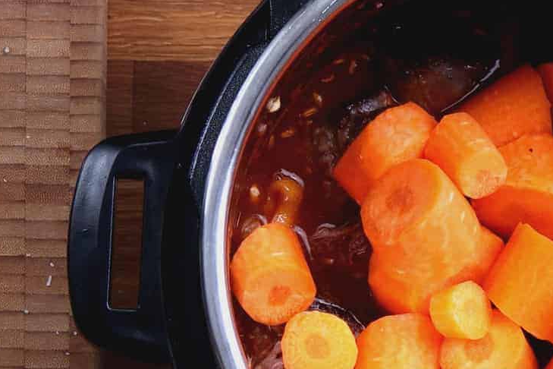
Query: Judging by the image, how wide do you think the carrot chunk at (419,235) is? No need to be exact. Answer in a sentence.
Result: That'd be about 5cm.
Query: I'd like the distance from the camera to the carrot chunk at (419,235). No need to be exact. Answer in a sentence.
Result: The camera is 47cm from the carrot chunk at (419,235).
